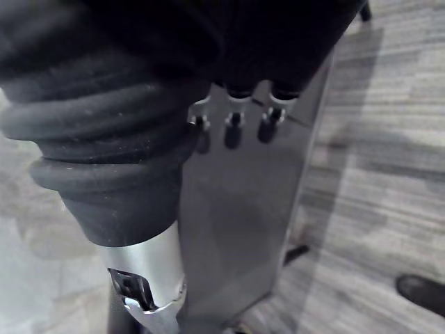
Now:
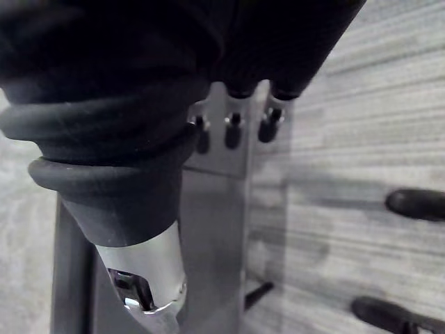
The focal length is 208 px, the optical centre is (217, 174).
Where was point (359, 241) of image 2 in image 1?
[426, 218]
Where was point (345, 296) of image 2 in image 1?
[390, 271]
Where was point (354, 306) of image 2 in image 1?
[398, 282]
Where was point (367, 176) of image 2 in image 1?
out of view
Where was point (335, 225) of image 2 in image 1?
[400, 197]
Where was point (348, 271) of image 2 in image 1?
[402, 247]
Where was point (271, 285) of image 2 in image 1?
[306, 249]
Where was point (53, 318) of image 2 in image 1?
hidden
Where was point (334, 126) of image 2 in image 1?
[429, 76]
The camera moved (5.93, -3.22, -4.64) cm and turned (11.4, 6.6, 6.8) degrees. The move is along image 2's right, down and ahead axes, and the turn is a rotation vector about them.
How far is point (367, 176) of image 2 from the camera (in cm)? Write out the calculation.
Match in image 1: out of view, so can't triangulate
Estimated depth ≈ 51.2 cm
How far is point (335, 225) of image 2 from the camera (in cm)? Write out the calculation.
Match in image 1: (400, 197)
Lens distortion: small
With the camera's turn undone = (400, 197) rotated by (-11.4, -6.6, -6.8) degrees = (370, 217)
Parallax in x = 370 − 335 = 35 px
Pixels from centre = 370 − 217 = 153 px
Depth = (focal length × move right − pixels from centre × move ahead) ÷ parallax = (208 × 5.93 − 153 × (-4.64)) ÷ 35 = (1233.44 − (-709.92)) ÷ 35 = 1943.36 ÷ 35 = 55.5 cm
